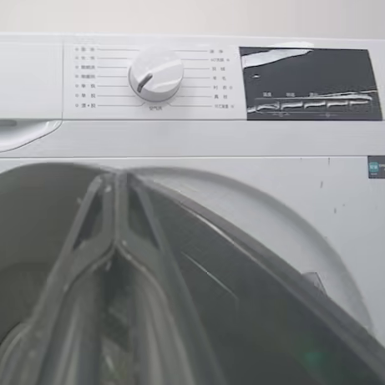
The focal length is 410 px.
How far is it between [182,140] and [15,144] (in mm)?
173

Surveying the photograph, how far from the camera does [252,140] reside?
0.454 meters

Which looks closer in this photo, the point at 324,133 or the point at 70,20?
the point at 324,133

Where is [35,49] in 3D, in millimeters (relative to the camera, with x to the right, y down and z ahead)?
(-162, -148, 395)

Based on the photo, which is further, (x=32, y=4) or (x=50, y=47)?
(x=32, y=4)

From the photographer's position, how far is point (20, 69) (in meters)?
0.390

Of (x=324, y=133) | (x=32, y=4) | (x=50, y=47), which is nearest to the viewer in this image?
(x=50, y=47)

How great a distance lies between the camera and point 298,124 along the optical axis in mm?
468

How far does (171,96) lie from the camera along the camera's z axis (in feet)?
1.423

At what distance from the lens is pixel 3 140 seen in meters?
0.385

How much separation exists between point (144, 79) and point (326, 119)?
209mm

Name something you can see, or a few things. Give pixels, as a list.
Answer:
- door (261, 338)

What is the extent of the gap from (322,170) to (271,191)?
62 mm

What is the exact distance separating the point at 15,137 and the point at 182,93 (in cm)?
18.1

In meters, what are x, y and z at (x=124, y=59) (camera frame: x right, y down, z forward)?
(-0.072, -0.141, 0.421)

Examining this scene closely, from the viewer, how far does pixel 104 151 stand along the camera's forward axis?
412mm

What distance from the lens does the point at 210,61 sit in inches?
17.57

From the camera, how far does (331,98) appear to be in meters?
0.480
